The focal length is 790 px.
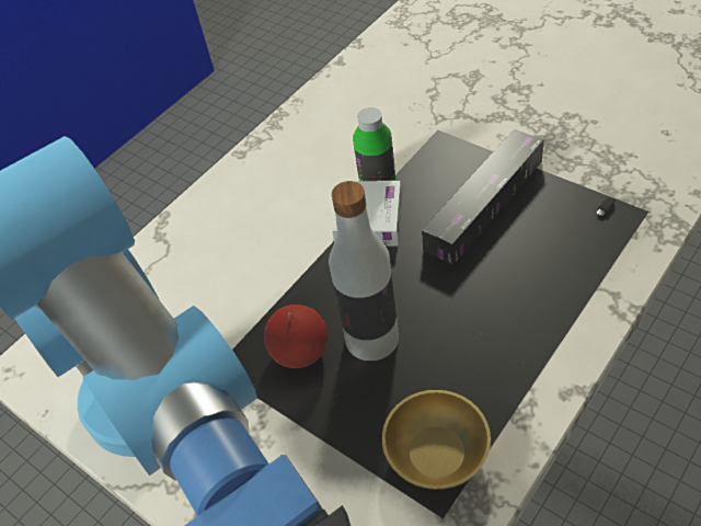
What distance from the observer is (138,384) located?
62.2 centimetres

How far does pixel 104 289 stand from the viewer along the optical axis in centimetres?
60.2

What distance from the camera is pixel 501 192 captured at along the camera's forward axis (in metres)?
0.953

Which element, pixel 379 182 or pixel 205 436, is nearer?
pixel 205 436

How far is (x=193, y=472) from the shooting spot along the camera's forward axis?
58.5 cm

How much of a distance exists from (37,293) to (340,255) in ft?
0.908

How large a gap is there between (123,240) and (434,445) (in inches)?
14.60

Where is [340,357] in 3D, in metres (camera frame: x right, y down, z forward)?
(-0.011, 0.104, 0.867)

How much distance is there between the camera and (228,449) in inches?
23.21

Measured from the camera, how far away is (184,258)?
3.244 feet

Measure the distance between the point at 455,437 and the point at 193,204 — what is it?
48.1cm

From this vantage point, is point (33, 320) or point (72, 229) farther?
point (33, 320)

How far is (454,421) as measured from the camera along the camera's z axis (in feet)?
2.597

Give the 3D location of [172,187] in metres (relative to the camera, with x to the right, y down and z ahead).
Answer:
(-0.535, -0.225, 2.363)

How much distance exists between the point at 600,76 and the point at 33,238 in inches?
33.20

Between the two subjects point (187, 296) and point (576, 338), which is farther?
point (187, 296)

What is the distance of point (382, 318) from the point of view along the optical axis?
2.650ft
